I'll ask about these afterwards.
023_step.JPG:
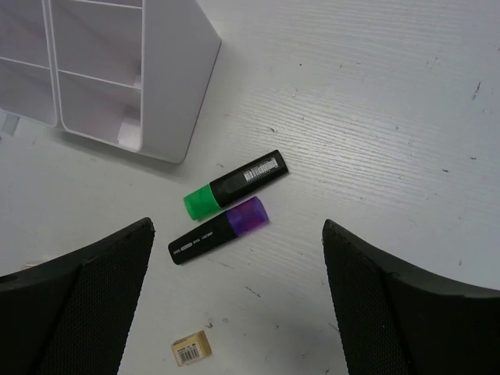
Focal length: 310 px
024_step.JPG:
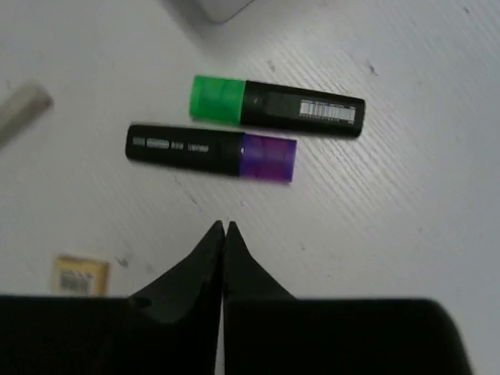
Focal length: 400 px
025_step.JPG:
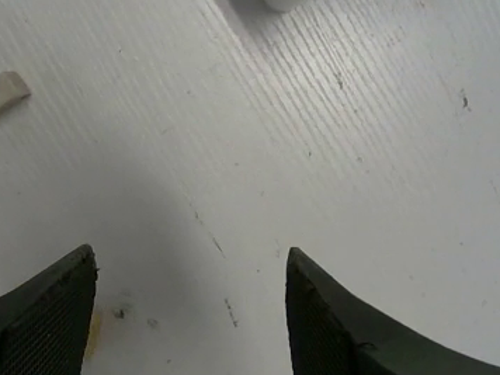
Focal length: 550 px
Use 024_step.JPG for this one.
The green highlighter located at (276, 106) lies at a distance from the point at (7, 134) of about 18 cm.
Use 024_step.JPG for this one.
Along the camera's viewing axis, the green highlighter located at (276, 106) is 24 cm out.
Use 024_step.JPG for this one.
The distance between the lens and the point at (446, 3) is 24 cm.
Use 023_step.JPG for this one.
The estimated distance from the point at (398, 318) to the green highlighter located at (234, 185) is 22 cm.
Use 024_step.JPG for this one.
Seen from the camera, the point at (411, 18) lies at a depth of 25 cm.
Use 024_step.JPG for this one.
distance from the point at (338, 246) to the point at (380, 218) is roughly 3 cm
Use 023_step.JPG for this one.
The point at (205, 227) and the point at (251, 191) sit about 6 cm from each other.
